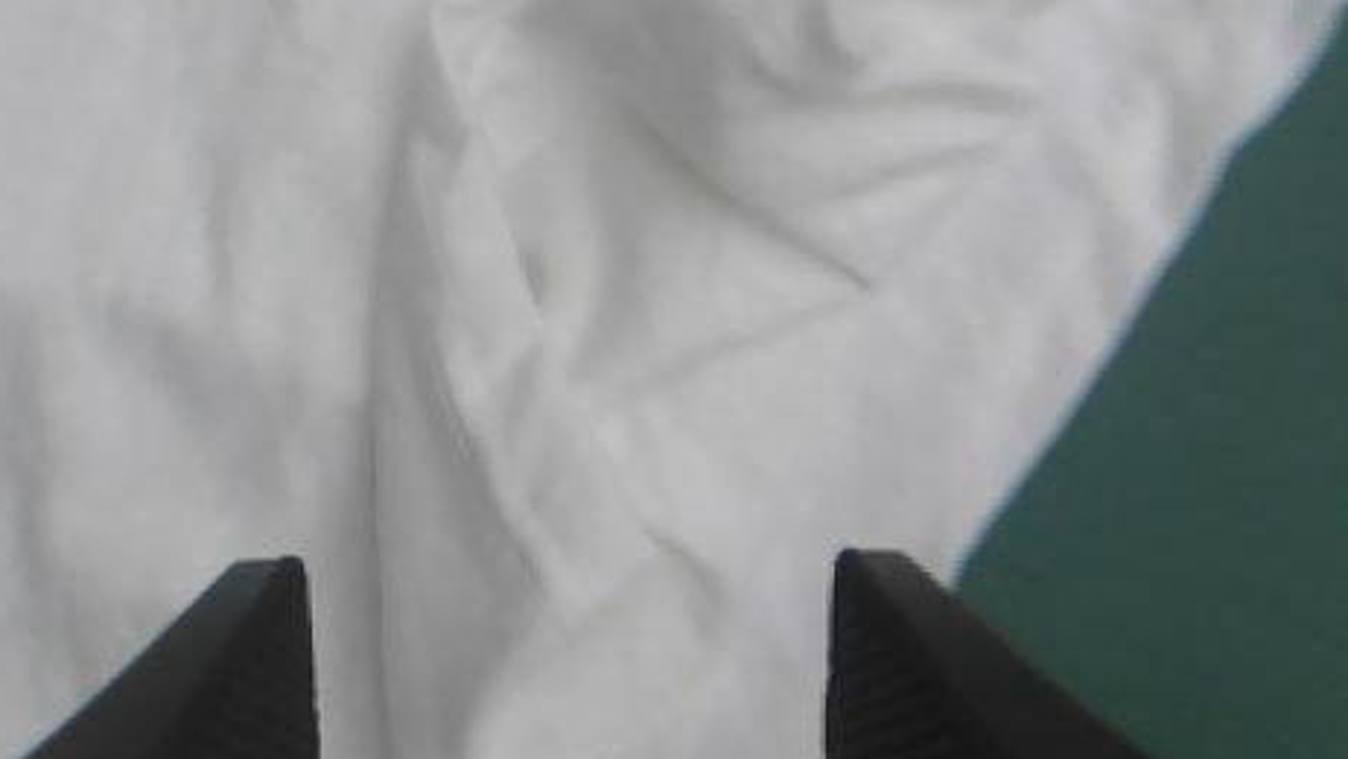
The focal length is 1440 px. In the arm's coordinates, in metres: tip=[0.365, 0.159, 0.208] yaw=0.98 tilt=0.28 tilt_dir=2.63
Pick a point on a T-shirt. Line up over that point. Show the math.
T-shirt: pixel (552, 141)
Going straight down, the gripper lands at: (561, 409)
Offset right in the picture ≈ -0.003 m
Offset up in the picture ≈ 0.045 m
Picture right, in the arm's axes = (cos(yaw), sin(yaw)) = (cos(0.98), sin(0.98)) = (0.557, 0.830)
Picture up, in the arm's axes = (-sin(yaw), cos(yaw)) = (-0.830, 0.557)
Move = offset right * picture right + offset up * picture up = -0.003 * (0.557, 0.830) + 0.045 * (-0.830, 0.557) = (-0.039, 0.023) m
Target = tip + move = (0.365, 0.159) + (-0.039, 0.023) = (0.326, 0.182) m
Distance to move = sqrt((-0.039)^2 + 0.023^2) = 0.045 m
Lined up already (within 0.02 m)? 0.045 >= 0.02, so no
